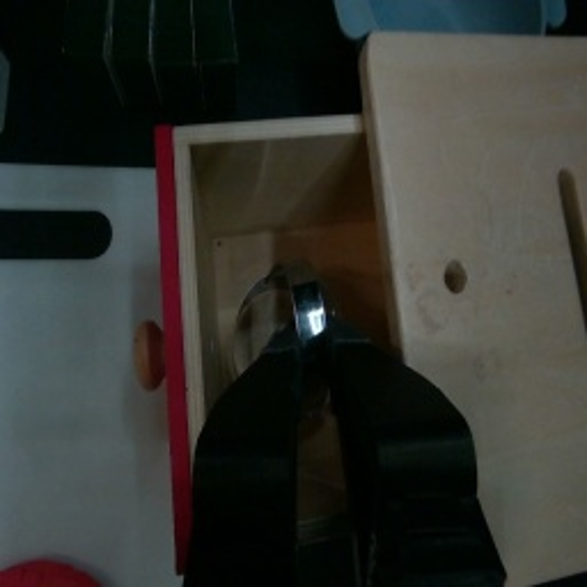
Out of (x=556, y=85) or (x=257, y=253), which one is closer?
(x=556, y=85)

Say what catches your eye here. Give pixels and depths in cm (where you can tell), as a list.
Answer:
- open drawer [239, 221]: 19.6 cm
- cutter [294, 306]

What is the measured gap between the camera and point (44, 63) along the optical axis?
22.0cm

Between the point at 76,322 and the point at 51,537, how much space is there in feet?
0.27

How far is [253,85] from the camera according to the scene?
0.24 metres

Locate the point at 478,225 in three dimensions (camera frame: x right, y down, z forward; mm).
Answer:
(66, -18, 127)

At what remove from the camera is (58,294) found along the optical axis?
198 millimetres

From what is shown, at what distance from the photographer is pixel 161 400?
198 mm

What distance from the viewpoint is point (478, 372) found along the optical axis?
118 millimetres

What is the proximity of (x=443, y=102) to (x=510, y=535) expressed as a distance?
0.11 m

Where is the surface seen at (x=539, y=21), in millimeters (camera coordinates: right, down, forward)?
(153, -126, 219)

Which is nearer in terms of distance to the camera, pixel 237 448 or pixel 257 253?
pixel 237 448

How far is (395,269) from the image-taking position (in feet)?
0.40

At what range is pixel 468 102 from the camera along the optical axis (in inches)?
5.30

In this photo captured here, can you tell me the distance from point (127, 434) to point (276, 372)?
133 millimetres

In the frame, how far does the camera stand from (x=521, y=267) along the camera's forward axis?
12.6 centimetres

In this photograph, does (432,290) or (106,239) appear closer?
(432,290)
